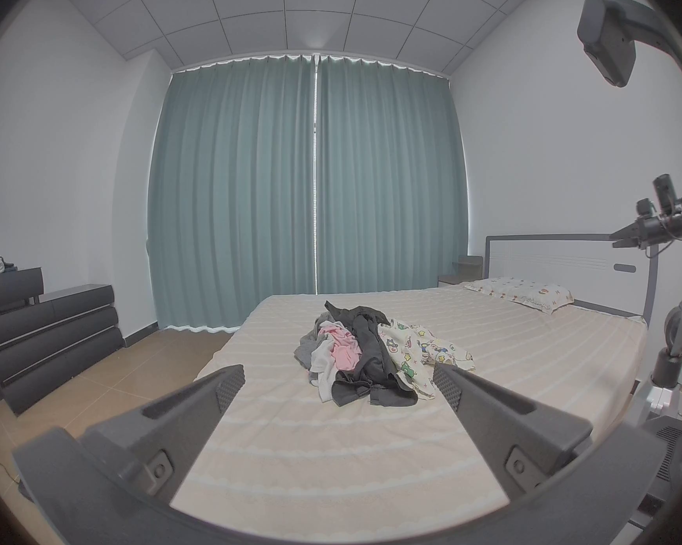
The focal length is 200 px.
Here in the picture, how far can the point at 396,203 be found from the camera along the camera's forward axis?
1.84 metres

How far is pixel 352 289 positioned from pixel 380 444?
158.0 centimetres

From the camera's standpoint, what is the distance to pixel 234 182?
159.5 centimetres

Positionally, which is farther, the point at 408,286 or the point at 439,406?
the point at 408,286

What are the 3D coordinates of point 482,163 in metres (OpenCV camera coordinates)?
(1.423, -1.081, 1.625)

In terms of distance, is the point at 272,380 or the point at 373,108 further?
the point at 373,108

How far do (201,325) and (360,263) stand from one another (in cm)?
166.4

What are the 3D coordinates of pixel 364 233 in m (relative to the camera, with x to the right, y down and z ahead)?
(0.217, -0.352, 1.823)

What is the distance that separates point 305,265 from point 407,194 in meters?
1.19

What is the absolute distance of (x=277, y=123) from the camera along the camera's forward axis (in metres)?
1.57

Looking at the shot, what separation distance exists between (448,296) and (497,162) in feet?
4.47

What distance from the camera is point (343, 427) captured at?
13.78 inches

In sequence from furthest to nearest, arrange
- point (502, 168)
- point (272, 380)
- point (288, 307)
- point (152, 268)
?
point (152, 268) > point (502, 168) > point (288, 307) > point (272, 380)

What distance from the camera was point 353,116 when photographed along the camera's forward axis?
65.26 inches

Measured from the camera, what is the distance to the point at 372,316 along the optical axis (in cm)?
66.9

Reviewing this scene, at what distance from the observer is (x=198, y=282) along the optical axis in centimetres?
166.7

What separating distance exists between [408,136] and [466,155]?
0.70 m

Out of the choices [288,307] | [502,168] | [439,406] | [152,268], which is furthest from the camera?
[152,268]

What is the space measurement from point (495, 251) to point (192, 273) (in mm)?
2836

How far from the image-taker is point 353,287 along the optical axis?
187.0 cm

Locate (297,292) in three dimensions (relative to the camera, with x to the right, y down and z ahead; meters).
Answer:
(-0.388, 0.182, 1.791)

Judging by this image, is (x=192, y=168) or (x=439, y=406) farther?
(x=192, y=168)

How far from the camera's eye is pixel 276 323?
0.93 metres
